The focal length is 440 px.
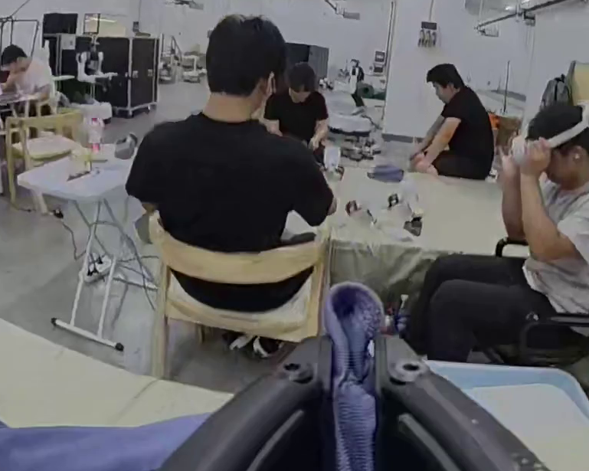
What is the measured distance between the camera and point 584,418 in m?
1.00

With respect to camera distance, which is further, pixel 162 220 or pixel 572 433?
pixel 162 220

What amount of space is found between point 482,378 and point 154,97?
6.98 meters

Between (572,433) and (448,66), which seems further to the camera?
(448,66)

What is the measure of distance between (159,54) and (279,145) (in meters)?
6.73

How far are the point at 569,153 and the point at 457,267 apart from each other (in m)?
0.56

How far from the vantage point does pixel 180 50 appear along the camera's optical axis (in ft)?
26.86

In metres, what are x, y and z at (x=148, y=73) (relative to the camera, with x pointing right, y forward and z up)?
(-2.449, 6.511, 2.522)

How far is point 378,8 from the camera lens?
7.15 meters

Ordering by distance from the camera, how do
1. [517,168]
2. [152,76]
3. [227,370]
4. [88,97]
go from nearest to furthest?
[517,168]
[227,370]
[88,97]
[152,76]

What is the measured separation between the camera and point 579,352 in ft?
4.04

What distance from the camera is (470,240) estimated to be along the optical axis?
5.972ft

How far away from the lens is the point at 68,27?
610.5 cm

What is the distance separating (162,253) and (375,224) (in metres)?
1.00

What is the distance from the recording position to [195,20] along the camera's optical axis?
7.87m

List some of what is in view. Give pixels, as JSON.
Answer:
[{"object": "shirt", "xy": [354, 466]}]

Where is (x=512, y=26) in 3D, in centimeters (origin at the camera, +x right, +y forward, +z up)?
(381.0, 635.7, 363.0)

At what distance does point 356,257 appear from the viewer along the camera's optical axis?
5.811 feet
